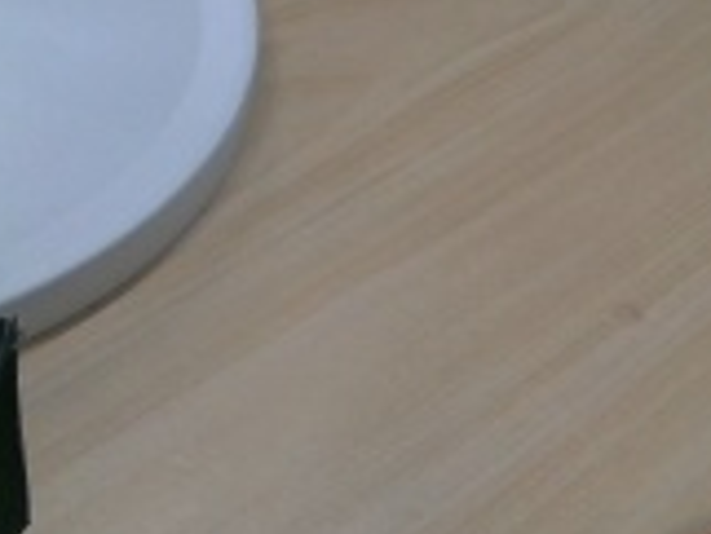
* **depth to the spot at pixel 448,174:** 225 mm
* **camera range to the spot at pixel 368,284:** 198 mm
* **depth to the spot at pixel 523,134:** 239 mm
* **the spot at pixel 567,63 ↔ the spot at pixel 448,174 distance:** 60 mm
